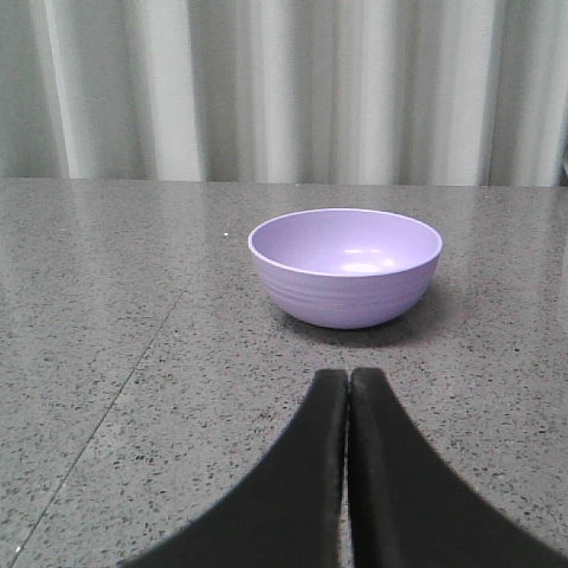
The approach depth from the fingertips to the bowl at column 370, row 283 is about 21.7 cm.
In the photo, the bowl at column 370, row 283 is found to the right of the gripper.
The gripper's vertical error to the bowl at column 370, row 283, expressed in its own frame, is 6.3 cm down.
